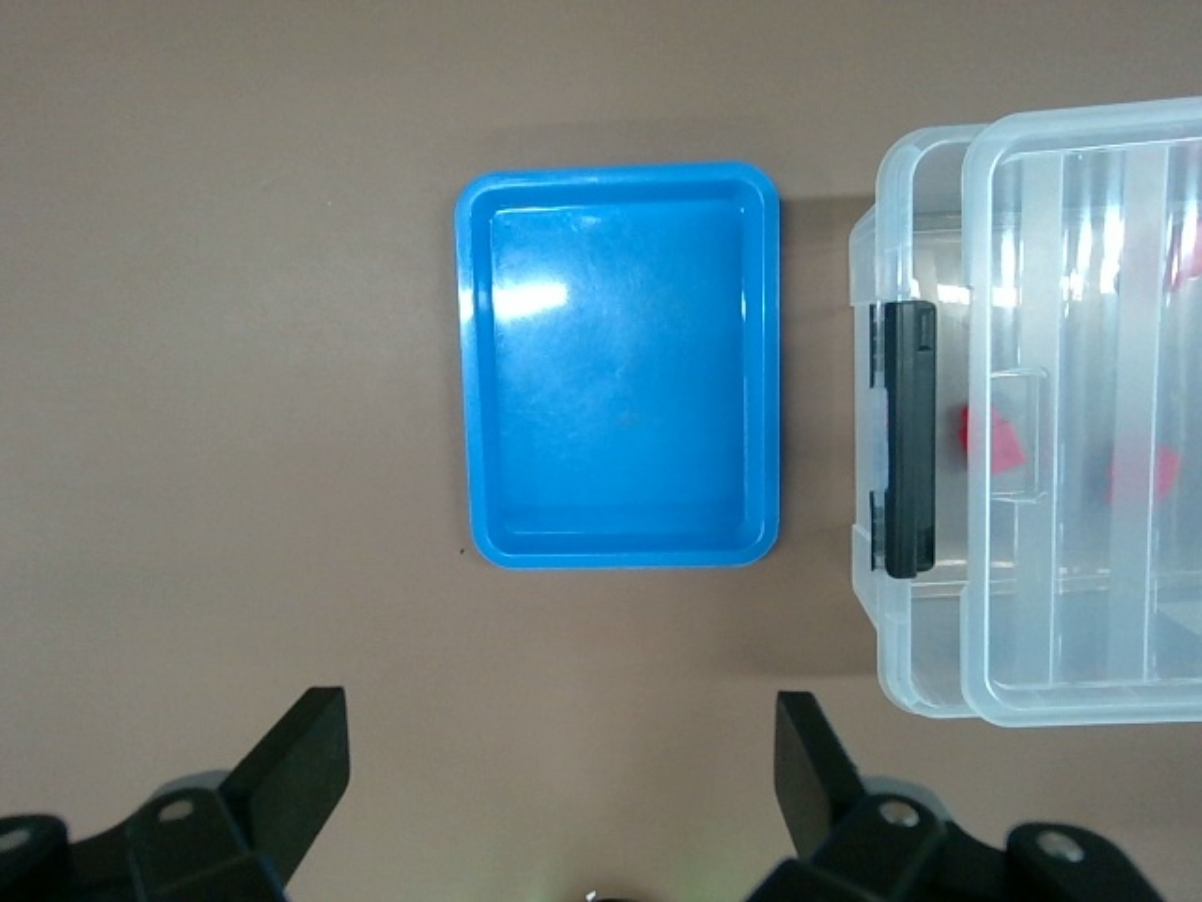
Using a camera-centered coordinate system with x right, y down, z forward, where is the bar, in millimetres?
(193, -11, 461)

